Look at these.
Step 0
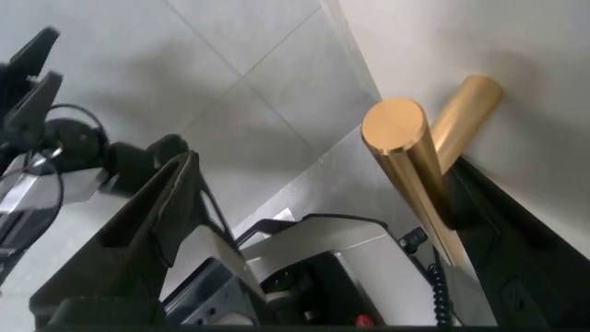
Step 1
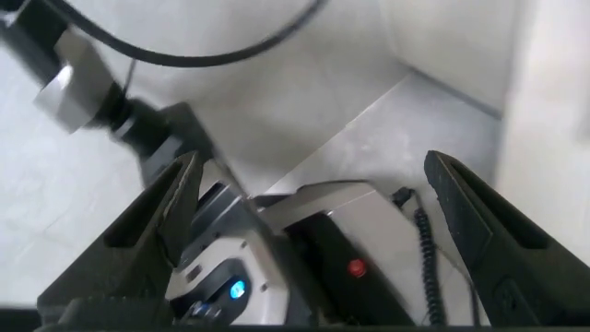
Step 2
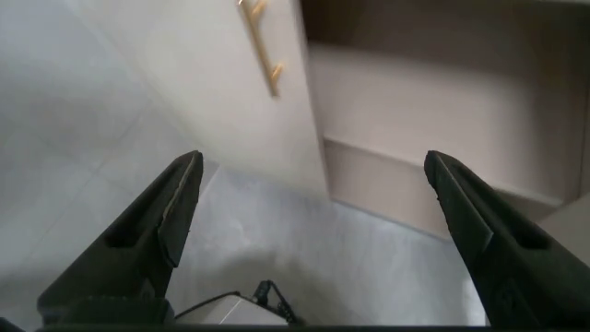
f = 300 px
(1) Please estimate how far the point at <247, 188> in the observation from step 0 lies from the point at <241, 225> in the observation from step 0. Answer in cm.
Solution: 16.5 centimeters
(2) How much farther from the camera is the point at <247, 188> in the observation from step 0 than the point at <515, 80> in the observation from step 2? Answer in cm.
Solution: 37.8 centimeters
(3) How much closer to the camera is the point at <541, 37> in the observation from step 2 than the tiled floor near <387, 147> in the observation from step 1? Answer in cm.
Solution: 29.4 centimeters
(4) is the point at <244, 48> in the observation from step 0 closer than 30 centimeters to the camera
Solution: No
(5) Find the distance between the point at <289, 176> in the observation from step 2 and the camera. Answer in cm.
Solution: 77.1 centimeters
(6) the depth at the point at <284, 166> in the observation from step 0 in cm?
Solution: 88.1 centimeters
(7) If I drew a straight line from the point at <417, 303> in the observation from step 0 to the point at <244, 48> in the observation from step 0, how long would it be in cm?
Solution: 54.2 centimeters
